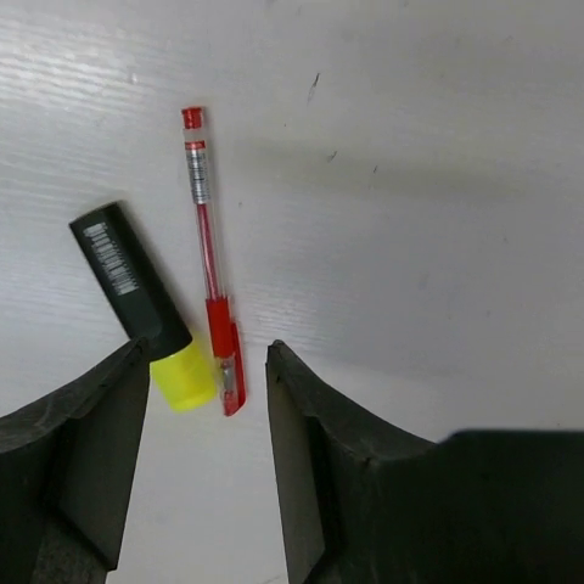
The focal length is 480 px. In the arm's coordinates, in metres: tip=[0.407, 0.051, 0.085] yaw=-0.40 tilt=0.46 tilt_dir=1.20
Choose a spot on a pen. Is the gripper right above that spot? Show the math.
Pen: at (211, 262)
Going straight down, the gripper lands at: (215, 267)
Offset right in the image ≈ -0.002 m
Offset up in the image ≈ 0.002 m
Image right, in the arm's axes = (cos(yaw), sin(yaw)) = (cos(-0.40), sin(-0.40)) = (0.921, -0.389)
Image up, in the arm's axes = (-sin(yaw), cos(yaw)) = (0.389, 0.921)
Move = offset right × image right + offset up × image up = -0.002 × (0.921, -0.389) + 0.002 × (0.389, 0.921) = (-0.001, 0.003) m
Target = tip + move = (0.407, 0.051) + (-0.001, 0.003) = (0.406, 0.054) m
Distance to move = √((-0.001)² + 0.003²) = 0.003 m
Lined up (within 0.02 m)? 0.003 < 0.02, so yes
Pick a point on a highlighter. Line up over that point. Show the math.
Highlighter: at (135, 298)
Going straight down, the gripper lands at: (215, 267)
Offset right in the image ≈ -0.035 m
Offset up in the image ≈ -0.012 m
Image right, in the arm's axes = (cos(yaw), sin(yaw)) = (cos(-0.40), sin(-0.40)) = (0.921, -0.389)
Image up, in the arm's axes = (-sin(yaw), cos(yaw)) = (0.389, 0.921)
Move = offset right × image right + offset up × image up = -0.035 × (0.921, -0.389) + (-0.012) × (0.389, 0.921) = (-0.037, 0.003) m
Target = tip + move = (0.407, 0.051) + (-0.037, 0.003) = (0.370, 0.054) m
Distance to move = √((-0.037)² + 0.003²) = 0.037 m
Lined up already (within 0.02 m)? 0.037 ≥ 0.02, so no
